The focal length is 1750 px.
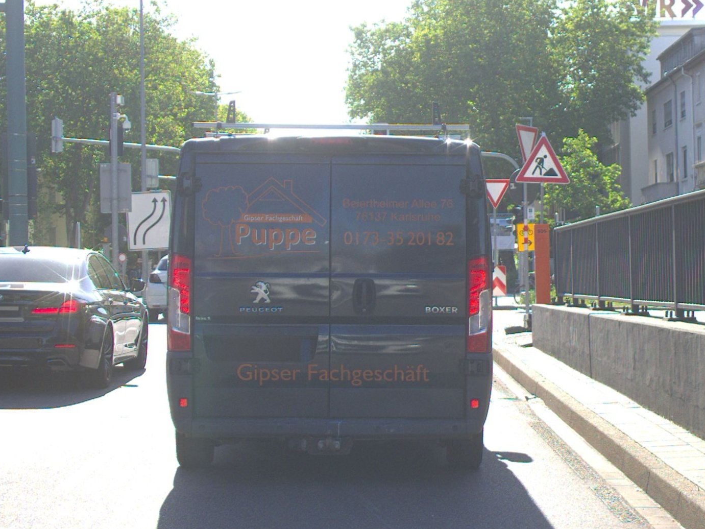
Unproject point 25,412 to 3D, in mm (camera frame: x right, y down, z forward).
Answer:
(-2900, 1300, 15579)

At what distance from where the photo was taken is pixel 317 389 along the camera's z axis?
34.4 feet

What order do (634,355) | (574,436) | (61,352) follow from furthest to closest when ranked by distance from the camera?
1. (61,352)
2. (634,355)
3. (574,436)

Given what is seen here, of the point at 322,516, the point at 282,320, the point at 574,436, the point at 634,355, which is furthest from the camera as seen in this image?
the point at 634,355

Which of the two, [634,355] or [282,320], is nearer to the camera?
[282,320]

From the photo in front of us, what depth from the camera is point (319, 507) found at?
10.0 metres

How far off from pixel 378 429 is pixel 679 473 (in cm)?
182

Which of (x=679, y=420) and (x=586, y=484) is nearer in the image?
(x=586, y=484)

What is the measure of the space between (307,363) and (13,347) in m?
6.89

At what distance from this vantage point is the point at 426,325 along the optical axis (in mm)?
10420

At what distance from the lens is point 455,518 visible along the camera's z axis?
9636 millimetres

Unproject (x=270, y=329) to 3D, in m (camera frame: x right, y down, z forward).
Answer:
(-0.49, 0.39, 10.52)

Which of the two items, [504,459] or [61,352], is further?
[61,352]

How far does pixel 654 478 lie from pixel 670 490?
608 millimetres

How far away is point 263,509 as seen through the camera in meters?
9.96

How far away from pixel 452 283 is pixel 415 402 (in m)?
0.75

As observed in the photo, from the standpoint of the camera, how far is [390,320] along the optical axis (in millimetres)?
10456

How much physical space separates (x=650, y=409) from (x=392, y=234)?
4.61m

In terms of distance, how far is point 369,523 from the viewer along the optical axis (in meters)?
9.52

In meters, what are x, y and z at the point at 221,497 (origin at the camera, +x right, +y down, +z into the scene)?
(-0.78, 1.38, 10.46)

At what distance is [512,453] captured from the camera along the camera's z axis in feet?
41.6

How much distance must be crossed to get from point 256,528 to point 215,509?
0.64 metres

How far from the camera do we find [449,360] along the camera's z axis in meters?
10.5
